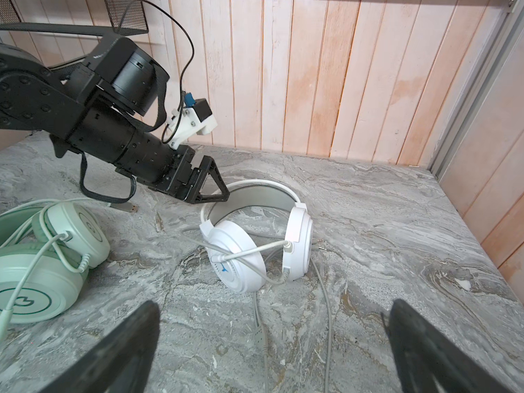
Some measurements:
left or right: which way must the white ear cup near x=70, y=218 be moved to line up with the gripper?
Right
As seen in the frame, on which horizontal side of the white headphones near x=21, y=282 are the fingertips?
Right
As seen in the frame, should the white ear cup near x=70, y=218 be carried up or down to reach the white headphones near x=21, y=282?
Down
